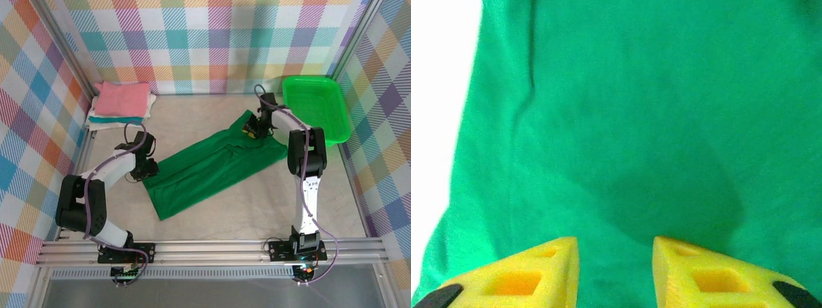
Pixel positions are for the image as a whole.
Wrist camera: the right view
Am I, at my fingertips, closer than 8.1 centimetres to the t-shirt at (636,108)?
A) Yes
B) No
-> A) Yes
